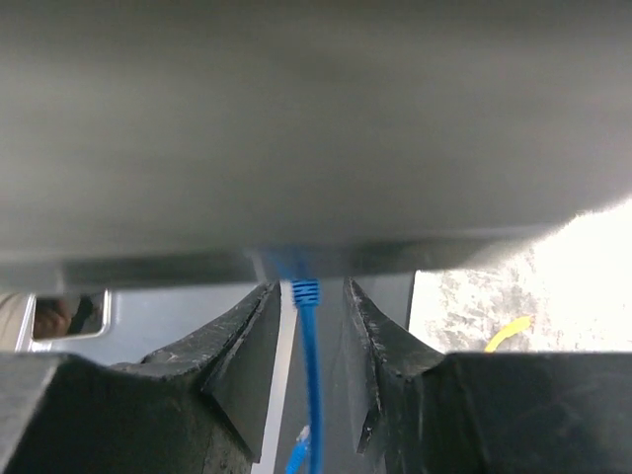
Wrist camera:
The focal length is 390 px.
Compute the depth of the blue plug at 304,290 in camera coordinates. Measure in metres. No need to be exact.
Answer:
~0.16 metres
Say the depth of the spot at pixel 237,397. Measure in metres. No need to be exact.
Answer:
~0.08 metres
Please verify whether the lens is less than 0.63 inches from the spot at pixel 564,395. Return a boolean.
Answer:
false
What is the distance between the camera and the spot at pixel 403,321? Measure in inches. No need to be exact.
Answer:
~15 inches
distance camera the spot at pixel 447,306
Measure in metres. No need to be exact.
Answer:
~0.37 metres
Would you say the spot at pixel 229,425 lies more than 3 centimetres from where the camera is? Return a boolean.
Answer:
true
